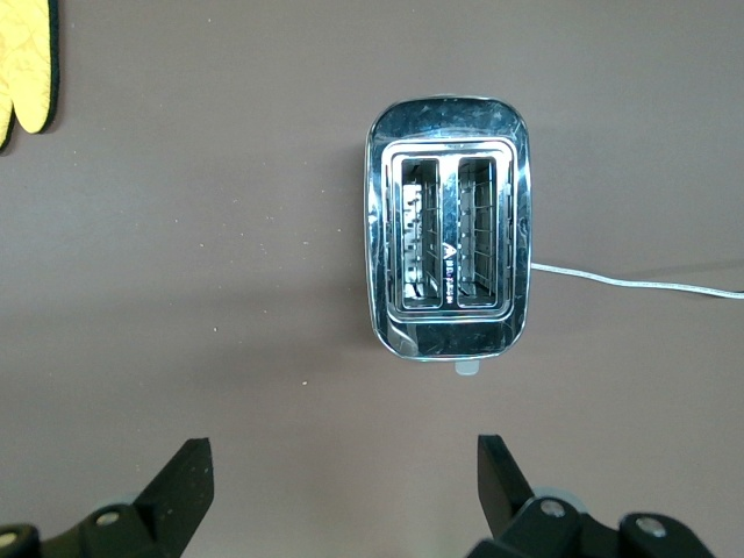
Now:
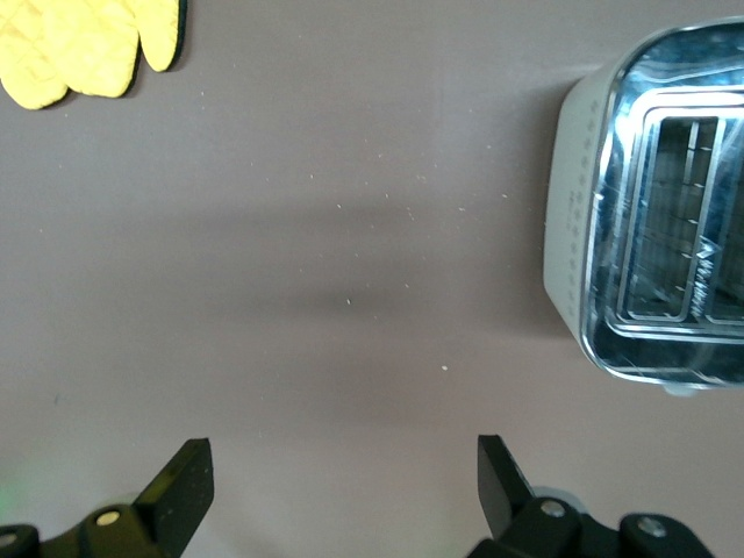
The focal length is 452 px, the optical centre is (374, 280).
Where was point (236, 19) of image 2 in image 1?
[105, 91]
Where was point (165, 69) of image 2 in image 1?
[38, 131]
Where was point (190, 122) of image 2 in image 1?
[63, 177]
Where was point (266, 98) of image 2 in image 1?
[133, 155]
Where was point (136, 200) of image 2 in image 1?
[10, 247]
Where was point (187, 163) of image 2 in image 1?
[61, 212]
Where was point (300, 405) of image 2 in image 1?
[176, 431]
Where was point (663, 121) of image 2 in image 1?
[403, 162]
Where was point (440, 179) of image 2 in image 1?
[285, 218]
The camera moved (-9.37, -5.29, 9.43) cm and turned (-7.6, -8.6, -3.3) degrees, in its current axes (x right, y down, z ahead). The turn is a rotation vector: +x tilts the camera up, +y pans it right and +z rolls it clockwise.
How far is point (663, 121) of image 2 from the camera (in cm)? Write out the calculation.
Same point in image 1: (403, 162)
Lens distortion: small
Corrected for the turn = (403, 162) rotated by (7.6, 8.6, 3.3) degrees = (484, 96)
Shift in x = 484 - 663 = -179 px
Pixels from centre = 484 - 374 = 110 px
Depth = (focal length × move right - pixels from centre × move ahead) / shift = (452 × (-9.37) - 110 × 9.43) / (-179) = (-4235.24 - 1037.3) / (-179) = -5272.54 / (-179) = 29.5 cm
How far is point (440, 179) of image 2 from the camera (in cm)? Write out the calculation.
Same point in image 1: (285, 218)
Lens distortion: small
Corrected for the turn = (285, 218) rotated by (7.6, 8.6, 3.3) degrees = (358, 154)
Shift in x = 358 - 440 = -82 px
Pixels from centre = 358 - 374 = -16 px
Depth = (focal length × move right - pixels from centre × move ahead) / shift = (452 × (-9.37) - (-16) × 9.43) / (-82) = (-4235.24 - (-150.88)) / (-82) = -4084.36 / (-82) = 49.8 cm
